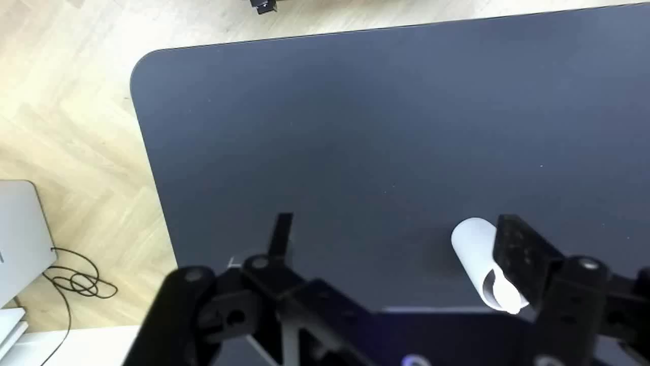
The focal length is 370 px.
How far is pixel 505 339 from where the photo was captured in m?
0.09

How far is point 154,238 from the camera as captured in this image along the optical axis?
1.42m

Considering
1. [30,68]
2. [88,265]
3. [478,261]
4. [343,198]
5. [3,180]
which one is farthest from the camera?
[88,265]

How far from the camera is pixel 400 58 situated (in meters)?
0.50

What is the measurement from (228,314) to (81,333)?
6.041 feet

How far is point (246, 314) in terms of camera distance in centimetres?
11.5

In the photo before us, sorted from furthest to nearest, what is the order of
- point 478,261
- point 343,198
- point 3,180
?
point 3,180 > point 343,198 > point 478,261

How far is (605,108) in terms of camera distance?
539 mm

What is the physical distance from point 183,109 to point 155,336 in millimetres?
482

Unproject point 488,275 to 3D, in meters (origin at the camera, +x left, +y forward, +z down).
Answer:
(-0.239, 0.551, 0.134)

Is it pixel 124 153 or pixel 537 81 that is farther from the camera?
pixel 124 153

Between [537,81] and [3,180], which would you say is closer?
[537,81]

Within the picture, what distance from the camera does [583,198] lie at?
591 mm

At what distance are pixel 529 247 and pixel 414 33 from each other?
1.396 feet

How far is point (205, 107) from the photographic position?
51.8 centimetres

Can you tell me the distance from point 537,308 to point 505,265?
0.076ft

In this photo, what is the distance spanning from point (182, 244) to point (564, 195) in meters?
0.61

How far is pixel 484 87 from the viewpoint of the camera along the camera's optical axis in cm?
52.2

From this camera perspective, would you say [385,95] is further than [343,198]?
No

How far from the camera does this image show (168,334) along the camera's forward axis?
0.09 metres

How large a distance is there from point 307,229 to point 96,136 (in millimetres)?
1050

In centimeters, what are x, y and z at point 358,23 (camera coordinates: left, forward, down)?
(-9.7, 116.4, -50.5)

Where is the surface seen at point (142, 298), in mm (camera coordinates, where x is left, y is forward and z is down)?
(752, 1521, 462)
